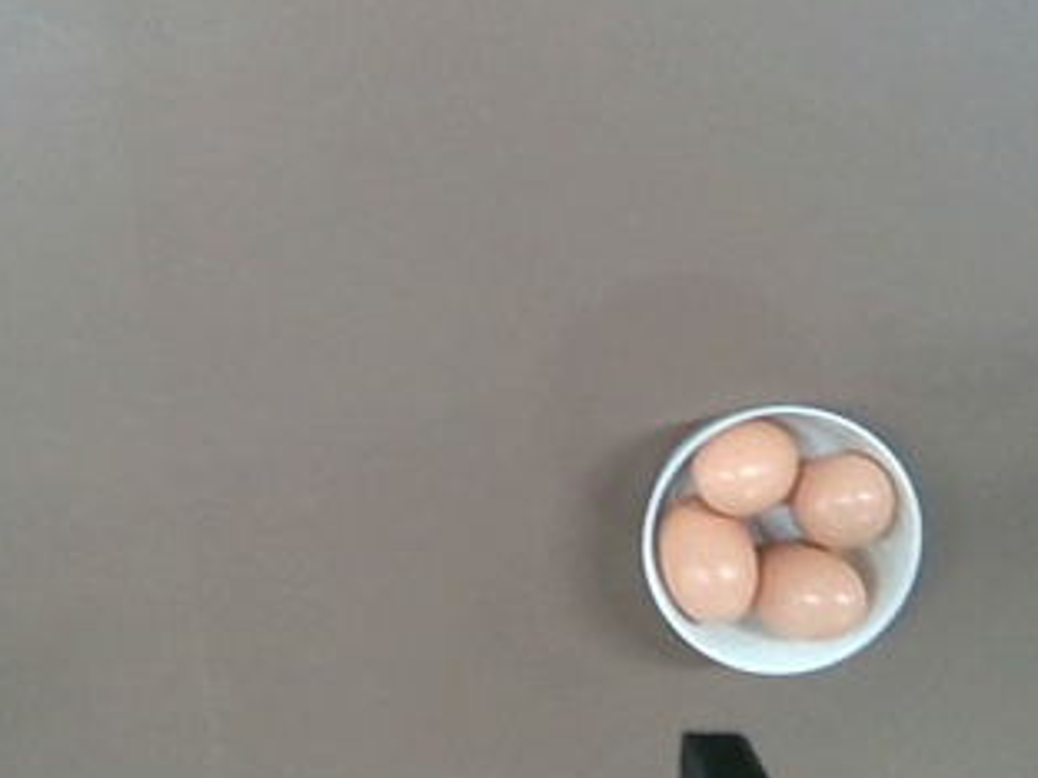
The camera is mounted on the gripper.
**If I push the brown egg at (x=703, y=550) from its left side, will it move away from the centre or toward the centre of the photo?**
away from the centre

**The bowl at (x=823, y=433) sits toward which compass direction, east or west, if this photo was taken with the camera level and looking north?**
east

